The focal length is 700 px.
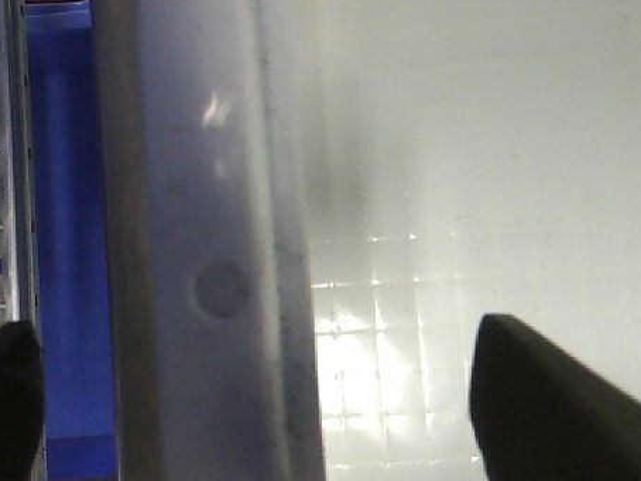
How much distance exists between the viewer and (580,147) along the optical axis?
1.014 ft

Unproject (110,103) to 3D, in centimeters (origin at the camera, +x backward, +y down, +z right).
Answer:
(-10.5, -2.1, -3.3)

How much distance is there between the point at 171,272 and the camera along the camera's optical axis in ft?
0.323

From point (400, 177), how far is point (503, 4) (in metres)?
0.089

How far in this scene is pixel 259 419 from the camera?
10.3 centimetres

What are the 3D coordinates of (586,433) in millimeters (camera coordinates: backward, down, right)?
(-90, 23, 32)

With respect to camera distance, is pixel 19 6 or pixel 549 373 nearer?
pixel 549 373

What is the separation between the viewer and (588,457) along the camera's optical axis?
90mm

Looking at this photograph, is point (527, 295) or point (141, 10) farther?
point (527, 295)

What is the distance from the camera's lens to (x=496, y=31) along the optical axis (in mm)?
309

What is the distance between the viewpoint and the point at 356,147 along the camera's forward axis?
309 mm

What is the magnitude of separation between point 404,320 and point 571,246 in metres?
0.077

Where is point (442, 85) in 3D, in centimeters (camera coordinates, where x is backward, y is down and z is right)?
(-30.7, -6.8, 5.3)

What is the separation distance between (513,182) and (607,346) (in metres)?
0.082

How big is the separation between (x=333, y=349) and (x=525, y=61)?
151mm

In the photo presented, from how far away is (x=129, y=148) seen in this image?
0.102 m

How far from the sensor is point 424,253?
1.003 ft

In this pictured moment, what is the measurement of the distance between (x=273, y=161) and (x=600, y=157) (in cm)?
24.1

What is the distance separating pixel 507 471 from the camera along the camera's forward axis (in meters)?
0.113

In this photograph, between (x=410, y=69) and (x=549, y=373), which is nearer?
(x=549, y=373)

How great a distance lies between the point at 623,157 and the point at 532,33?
6.6cm
